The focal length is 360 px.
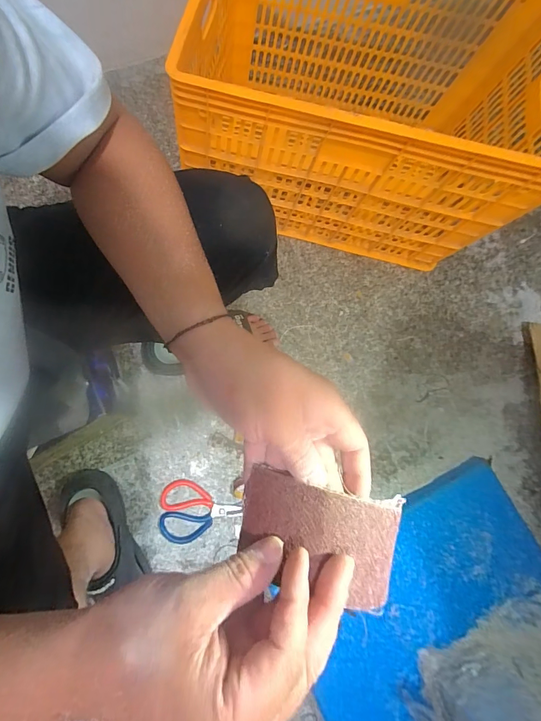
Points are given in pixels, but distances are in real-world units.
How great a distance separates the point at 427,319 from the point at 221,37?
0.82 m

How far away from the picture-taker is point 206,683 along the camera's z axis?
192 mm

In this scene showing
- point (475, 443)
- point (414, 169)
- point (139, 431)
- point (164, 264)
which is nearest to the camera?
point (164, 264)

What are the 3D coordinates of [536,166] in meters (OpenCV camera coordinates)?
(0.382, -0.292, 0.526)

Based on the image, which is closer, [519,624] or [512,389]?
[519,624]

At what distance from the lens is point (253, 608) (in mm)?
244

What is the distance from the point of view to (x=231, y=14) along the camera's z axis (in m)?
0.68

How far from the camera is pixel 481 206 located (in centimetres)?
65.0

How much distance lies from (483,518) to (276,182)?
77.4 centimetres

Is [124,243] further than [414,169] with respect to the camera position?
No

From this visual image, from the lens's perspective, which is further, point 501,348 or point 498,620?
point 501,348

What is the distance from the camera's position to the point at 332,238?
2.893 ft

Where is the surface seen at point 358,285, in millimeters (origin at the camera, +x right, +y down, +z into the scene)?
(210, -204, 905)

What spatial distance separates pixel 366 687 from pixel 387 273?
2.594 ft

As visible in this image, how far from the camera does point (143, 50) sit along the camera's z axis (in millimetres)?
854

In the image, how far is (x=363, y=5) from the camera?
66.4 cm

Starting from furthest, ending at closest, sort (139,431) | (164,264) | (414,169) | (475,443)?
1. (475,443)
2. (139,431)
3. (414,169)
4. (164,264)

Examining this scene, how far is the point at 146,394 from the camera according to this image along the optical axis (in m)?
0.79

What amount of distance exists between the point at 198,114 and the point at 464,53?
67.2 cm

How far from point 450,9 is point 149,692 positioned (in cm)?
108.3

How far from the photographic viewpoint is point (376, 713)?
0.79 metres

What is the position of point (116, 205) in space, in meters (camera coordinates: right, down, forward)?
(-0.120, -0.122, 0.242)

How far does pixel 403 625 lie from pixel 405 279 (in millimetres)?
684
